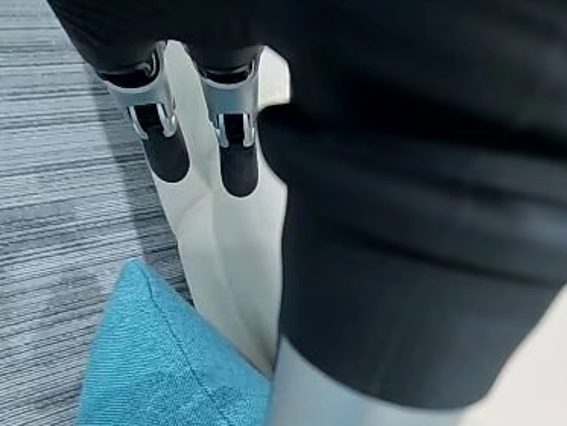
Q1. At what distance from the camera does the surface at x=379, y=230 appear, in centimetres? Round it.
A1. Approximately 5 centimetres

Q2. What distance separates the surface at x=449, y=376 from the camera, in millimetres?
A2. Approximately 53 millimetres

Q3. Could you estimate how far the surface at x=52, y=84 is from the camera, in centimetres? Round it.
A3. Approximately 77 centimetres

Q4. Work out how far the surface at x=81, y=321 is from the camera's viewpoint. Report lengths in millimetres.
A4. Approximately 633 millimetres

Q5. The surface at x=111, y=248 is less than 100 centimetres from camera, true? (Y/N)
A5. Y

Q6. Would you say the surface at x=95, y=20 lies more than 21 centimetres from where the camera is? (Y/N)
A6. N

